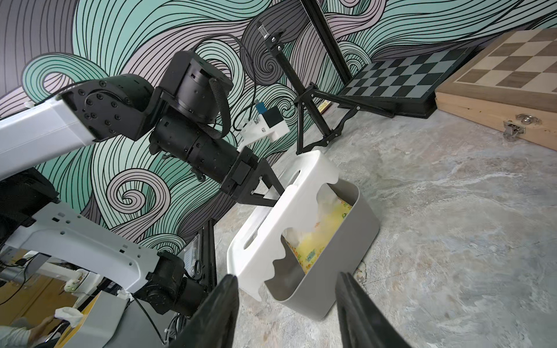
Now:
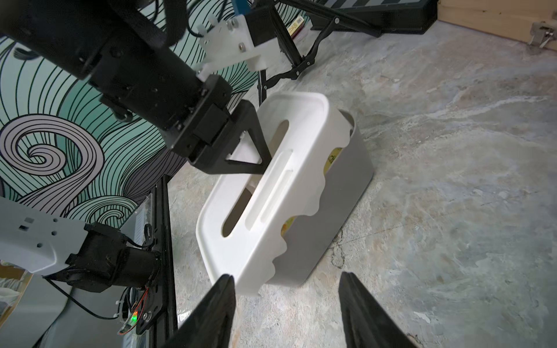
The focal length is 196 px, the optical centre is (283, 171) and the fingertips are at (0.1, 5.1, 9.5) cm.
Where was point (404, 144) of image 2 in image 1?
[415, 204]
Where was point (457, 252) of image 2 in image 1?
[459, 293]
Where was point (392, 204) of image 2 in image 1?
[407, 252]
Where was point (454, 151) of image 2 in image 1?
[454, 212]
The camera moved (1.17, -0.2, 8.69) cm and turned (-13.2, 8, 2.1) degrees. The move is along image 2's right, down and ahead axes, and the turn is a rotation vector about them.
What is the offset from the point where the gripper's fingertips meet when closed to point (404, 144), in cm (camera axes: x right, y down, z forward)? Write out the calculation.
Match in image 1: (415, 204)
Lens distortion: small
With the camera's turn undone = (415, 204) rotated by (13.2, -8, -2.1) degrees = (378, 154)
Shift in x = 378 - 404 = -26 px
Pixels from centre = 378 - 283 = 95 px
Depth = (focal length · move right - pixels from centre · move ahead) / shift = (196 · 1.17 - 95 · 8.69) / (-26) = (229.32 - 825.55) / (-26) = -596.23 / (-26) = 22.9 cm
Right of the camera ≈ 14.2 cm
Down from the camera ≈ -3.0 cm
Offset = (right, down, depth) - fingertips = (14.2, -3.0, 22.9) - (0.1, 5.1, 9.5) = (14.1, -8.1, 13.4) cm
Would the fingertips close on that exact spot? no
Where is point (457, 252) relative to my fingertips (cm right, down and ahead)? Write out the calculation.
Match in image 1: (459, 293)
Lens distortion: small
With the camera's turn undone = (459, 293) rotated by (13.2, -8, -2.1) degrees = (404, 224)
Shift in x = 404 - 457 = -53 px
Pixels from centre = 404 - 283 = 121 px
Depth = (focal length · move right - pixels from centre · move ahead) / shift = (196 · 1.17 - 121 · 8.69) / (-53) = (229.32 - 1051.49) / (-53) = -822.17 / (-53) = 15.5 cm
Right of the camera ≈ 13.8 cm
Down from the camera ≈ 6.0 cm
Offset = (right, down, depth) - fingertips = (13.8, 6.0, 15.5) - (0.1, 5.1, 9.5) = (13.7, 0.9, 6.0) cm
Would the fingertips close on that exact spot? no
